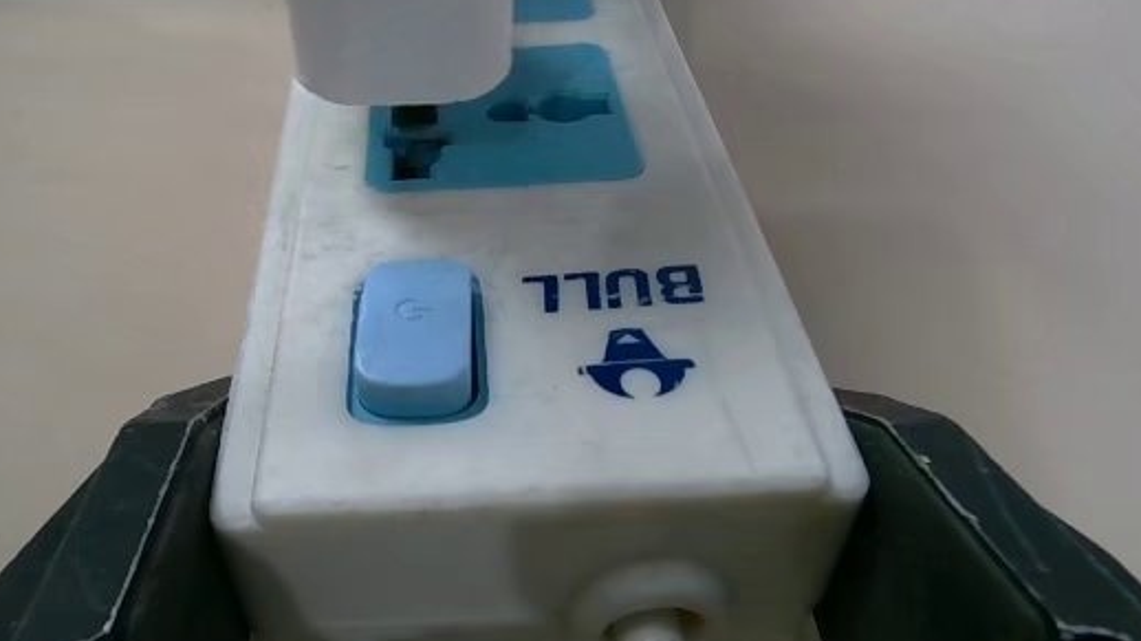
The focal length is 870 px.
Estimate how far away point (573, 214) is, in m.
0.10
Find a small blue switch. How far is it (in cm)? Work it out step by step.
Location: (410, 355)
Edge pixels: (355, 340), (472, 340)
Span in the image = 472 - 355 = 117 px
True span ≈ 1.1 cm
Distance = focal length · true span / span in the image = 870 · 1.1 / 117 = 8.2 cm
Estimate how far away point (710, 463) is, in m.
0.07
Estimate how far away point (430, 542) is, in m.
0.07
